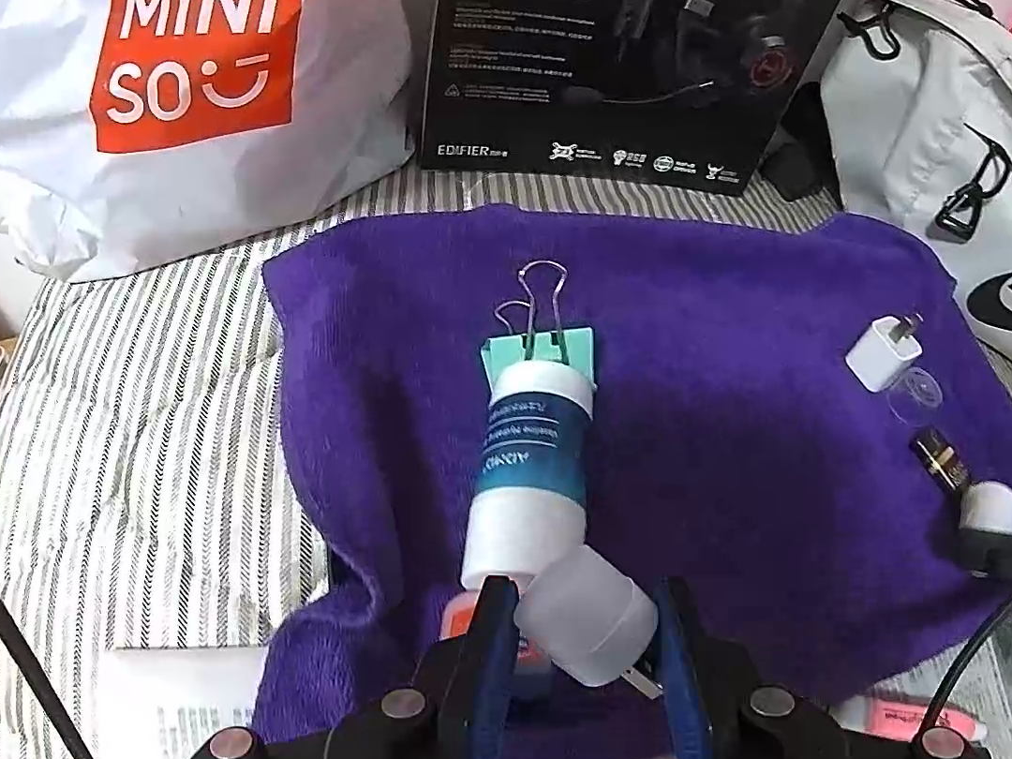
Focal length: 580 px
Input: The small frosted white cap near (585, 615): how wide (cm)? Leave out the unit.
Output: 2.6
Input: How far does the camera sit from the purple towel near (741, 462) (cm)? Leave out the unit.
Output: 23.3
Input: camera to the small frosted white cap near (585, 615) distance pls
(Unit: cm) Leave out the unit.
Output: 10.8
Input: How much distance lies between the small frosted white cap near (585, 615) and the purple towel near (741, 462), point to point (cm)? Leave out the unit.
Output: 14.4
